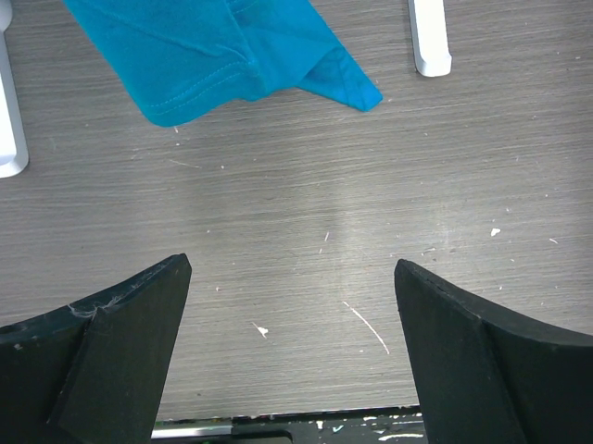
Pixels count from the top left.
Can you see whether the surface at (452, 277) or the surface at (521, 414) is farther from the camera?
Probably the surface at (452, 277).
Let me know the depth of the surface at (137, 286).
Around 0.107 metres.
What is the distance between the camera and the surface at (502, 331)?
Around 0.075 metres.
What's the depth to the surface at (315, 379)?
0.411 metres.
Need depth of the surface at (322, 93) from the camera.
About 0.387 metres from the camera.
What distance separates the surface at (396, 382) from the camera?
Maybe 0.408 metres.
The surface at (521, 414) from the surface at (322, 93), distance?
0.363 metres or so.
